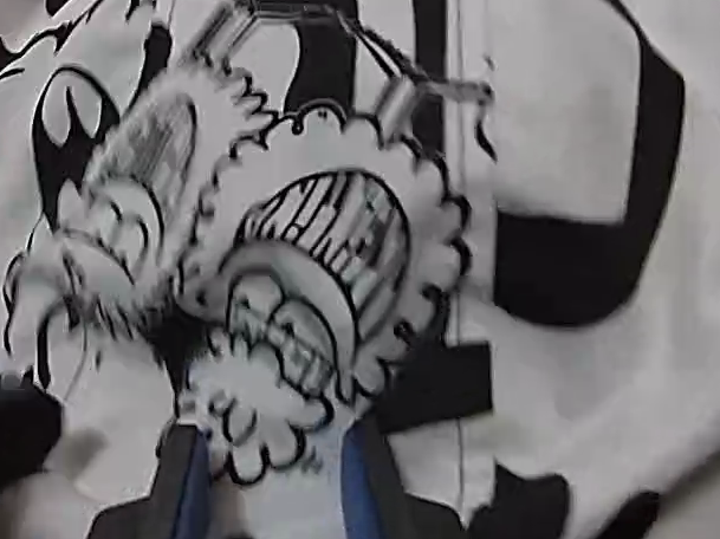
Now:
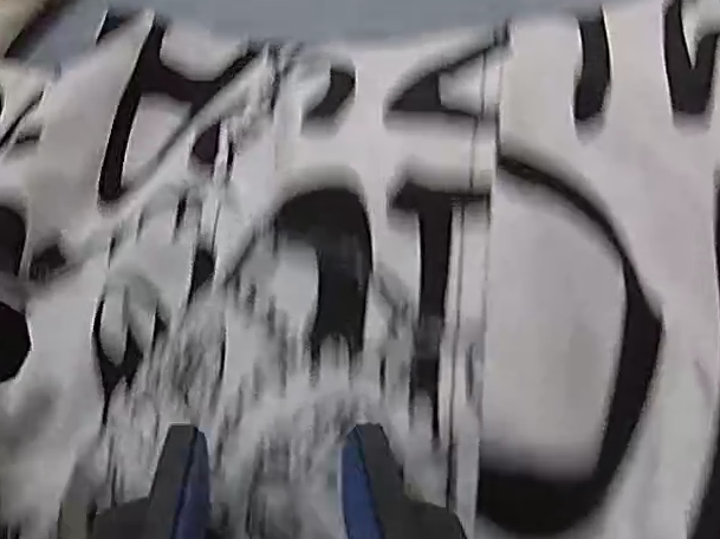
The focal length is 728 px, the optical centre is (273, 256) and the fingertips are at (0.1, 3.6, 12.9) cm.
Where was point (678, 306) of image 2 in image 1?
[696, 70]
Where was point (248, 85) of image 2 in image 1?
out of view
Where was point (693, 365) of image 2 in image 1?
out of view
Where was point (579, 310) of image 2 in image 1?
[593, 65]
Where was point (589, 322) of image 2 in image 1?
[604, 77]
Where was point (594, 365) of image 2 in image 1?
[613, 124]
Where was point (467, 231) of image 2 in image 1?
out of view
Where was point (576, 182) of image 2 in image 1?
out of view
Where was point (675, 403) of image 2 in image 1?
[709, 162]
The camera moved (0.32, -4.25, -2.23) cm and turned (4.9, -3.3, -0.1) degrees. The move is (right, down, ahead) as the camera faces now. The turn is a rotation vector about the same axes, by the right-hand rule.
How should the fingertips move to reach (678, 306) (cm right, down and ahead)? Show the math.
Same point in image 1: (696, 70)
Lens distortion: too large to triangulate
Depth ≈ 15.8 cm
Right of the camera ≈ 9.9 cm
Down from the camera ≈ 1.2 cm
From the fingertips = (right, down, depth) − fingertips = (9.9, 1.2, 15.8) − (0.1, 3.6, 12.9) = (9.8, -2.4, 2.9) cm
Between the fingers? no
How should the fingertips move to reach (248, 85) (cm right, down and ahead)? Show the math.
Same point in image 1: out of view, so can't triangulate
Depth ≈ 27.8 cm
Right of the camera ≈ -1.0 cm
Down from the camera ≈ -6.7 cm
From the fingertips = (right, down, depth) − fingertips = (-1.0, -6.7, 27.8) − (0.1, 3.6, 12.9) = (-1.1, -10.3, 14.9) cm
Between the fingers? no
